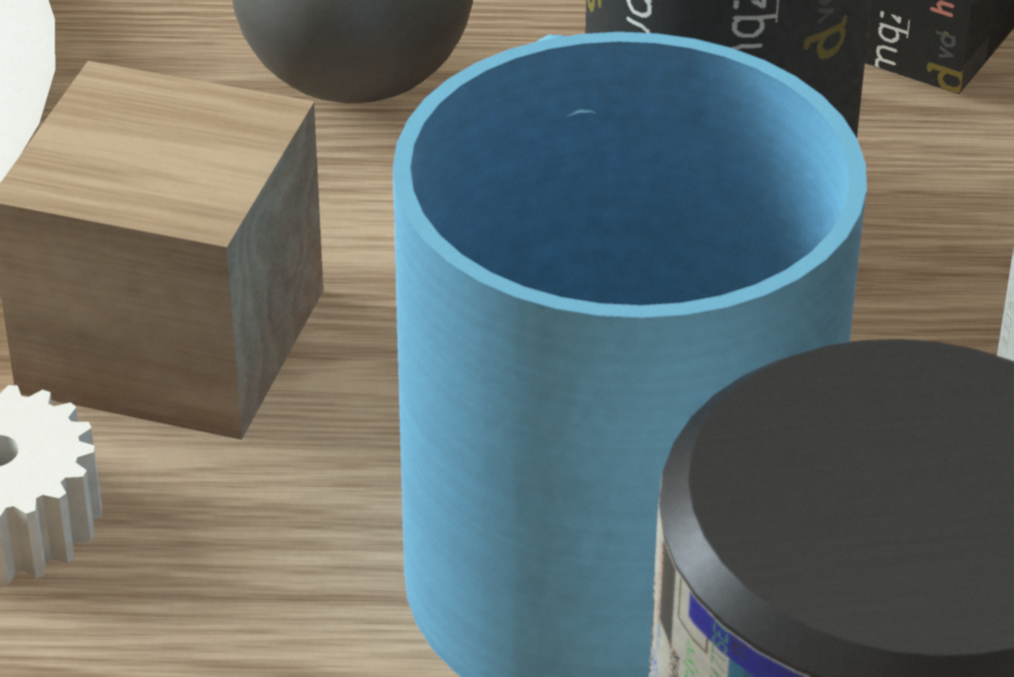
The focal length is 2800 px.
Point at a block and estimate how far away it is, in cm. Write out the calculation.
Position in the image: (161, 247)
Opposite edges: (129, 416), (190, 79)
Span in pixels = sqrt((190 - 129)^2 + (416 - 79)^2) = 342 px
Real span: about 7.1 cm
Depth = focal length * real span / span in pixels = 2800 * 7.1 / 342 = 58.1 cm
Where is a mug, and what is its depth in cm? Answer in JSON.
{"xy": [581, 384], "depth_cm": 46.1}
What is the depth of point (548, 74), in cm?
51.2
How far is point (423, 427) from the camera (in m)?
0.494
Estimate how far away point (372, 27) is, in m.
0.627
